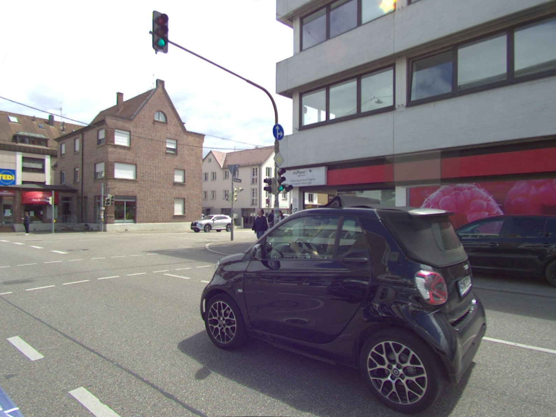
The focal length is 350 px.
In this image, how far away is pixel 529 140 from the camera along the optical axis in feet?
35.1

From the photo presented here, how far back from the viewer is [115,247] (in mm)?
16261

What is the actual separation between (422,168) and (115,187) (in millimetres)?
26335

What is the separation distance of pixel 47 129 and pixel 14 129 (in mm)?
4681

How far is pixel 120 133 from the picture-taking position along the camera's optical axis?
30.7m

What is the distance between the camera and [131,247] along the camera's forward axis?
16.5 meters

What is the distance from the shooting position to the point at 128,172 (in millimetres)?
31185

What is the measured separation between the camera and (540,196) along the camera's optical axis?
1059 cm

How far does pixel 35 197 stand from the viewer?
30.4 m

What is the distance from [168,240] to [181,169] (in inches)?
618

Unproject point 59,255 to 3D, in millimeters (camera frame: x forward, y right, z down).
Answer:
(12483, -8159, 1722)

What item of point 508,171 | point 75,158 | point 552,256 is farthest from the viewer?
point 75,158

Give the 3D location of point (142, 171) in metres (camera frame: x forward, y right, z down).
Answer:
(32.12, -12.87, -3.40)

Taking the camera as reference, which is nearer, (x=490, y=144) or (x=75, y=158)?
(x=490, y=144)

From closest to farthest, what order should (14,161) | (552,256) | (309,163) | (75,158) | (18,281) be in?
(552,256)
(18,281)
(309,163)
(75,158)
(14,161)

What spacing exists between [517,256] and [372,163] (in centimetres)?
1234

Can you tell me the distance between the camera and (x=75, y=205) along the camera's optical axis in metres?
33.8

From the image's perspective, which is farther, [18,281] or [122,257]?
[122,257]

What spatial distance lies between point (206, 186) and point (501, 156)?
42.5m

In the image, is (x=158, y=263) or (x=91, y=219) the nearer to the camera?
(x=158, y=263)

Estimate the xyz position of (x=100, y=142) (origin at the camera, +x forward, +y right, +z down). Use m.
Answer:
(30.88, -16.23, -5.91)

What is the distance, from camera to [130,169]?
3133 cm

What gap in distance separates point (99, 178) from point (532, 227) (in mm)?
33750
